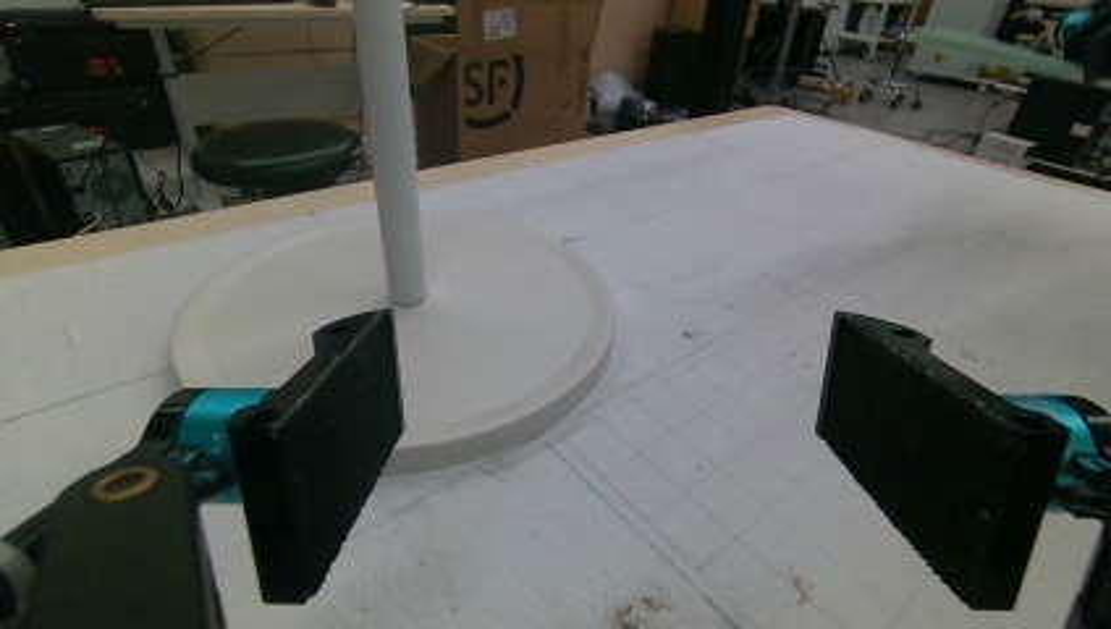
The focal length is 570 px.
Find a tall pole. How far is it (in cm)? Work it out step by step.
Position in the image: (391, 145)
Endpoints: (371, 154), (416, 150)
Span in the image = √((416 - 371)² + (154 - 150)²) = 45 px
True span ≈ 1.9 cm
Distance from the camera = focal length · true span / span in the image = 570 · 1.9 / 45 = 24.1 cm
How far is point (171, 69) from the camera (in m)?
1.474
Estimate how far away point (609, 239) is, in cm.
40.8
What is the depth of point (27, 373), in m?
0.244
